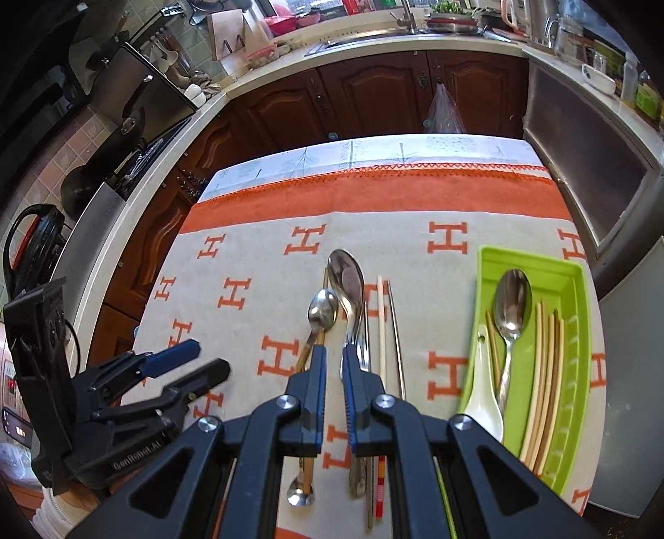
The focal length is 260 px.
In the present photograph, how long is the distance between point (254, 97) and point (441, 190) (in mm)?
817

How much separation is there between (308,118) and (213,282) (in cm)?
76.6

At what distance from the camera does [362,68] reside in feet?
1.956

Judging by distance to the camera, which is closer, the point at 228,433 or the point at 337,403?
the point at 228,433

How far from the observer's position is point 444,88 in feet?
1.954

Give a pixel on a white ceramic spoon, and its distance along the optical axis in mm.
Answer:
[484,394], 168 mm

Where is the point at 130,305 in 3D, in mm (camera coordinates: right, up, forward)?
(-451, -43, 433)

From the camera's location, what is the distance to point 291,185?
381 millimetres

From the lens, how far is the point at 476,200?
27.0cm

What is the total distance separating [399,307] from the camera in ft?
0.793

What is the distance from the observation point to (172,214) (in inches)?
21.88

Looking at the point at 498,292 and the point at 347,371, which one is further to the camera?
the point at 498,292

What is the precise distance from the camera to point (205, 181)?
636 mm

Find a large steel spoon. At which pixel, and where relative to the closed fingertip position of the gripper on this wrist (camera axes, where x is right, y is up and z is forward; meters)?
(347,273), offset (0.013, 0.048, 0.123)

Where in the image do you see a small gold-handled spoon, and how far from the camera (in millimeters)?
(323, 309), 255 millimeters

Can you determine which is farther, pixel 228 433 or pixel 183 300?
pixel 183 300

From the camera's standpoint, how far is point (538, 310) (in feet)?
0.613

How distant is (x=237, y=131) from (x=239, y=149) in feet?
0.244

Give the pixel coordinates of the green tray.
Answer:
(577, 331)

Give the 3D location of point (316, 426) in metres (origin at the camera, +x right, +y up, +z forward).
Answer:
(-0.005, -0.044, 0.071)

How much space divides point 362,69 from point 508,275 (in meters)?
0.810

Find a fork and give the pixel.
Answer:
(362, 352)
